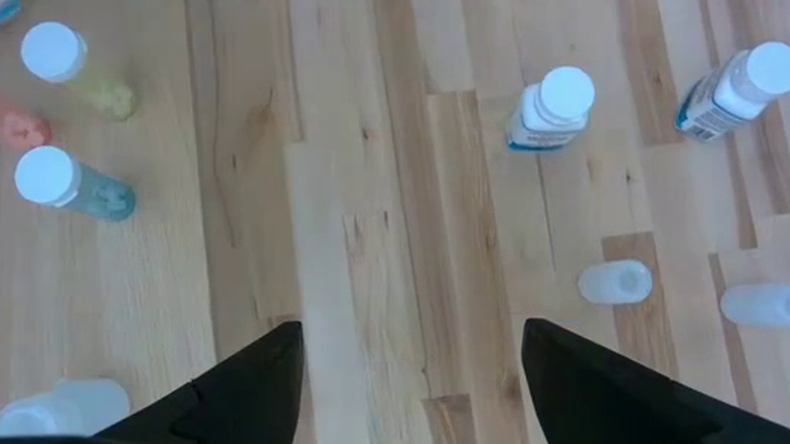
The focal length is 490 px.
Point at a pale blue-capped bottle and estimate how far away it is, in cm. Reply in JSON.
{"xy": [56, 180], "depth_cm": 21.5}
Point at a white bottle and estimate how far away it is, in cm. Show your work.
Pixel: (762, 72)
Endpoints: (721, 67), (756, 117)
Size in the image = √((756 − 721)² + (117 − 67)²) = 61 px
Physical size ≈ 4.7 cm
Distance = focal length × physical size ÷ size in the image = 490 × 4.7 ÷ 61 = 37.8 cm
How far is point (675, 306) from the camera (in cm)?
41.2
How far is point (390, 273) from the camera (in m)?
0.42
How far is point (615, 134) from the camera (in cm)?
42.7
